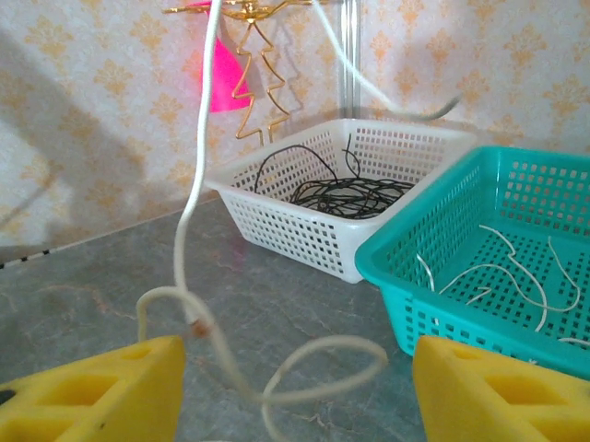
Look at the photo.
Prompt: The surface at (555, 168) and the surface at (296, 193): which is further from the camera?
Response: the surface at (296, 193)

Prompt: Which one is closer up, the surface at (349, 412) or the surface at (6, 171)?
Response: the surface at (349, 412)

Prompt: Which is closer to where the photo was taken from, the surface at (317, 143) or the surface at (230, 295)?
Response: the surface at (230, 295)

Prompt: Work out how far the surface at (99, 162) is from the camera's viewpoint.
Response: roughly 61.1 cm

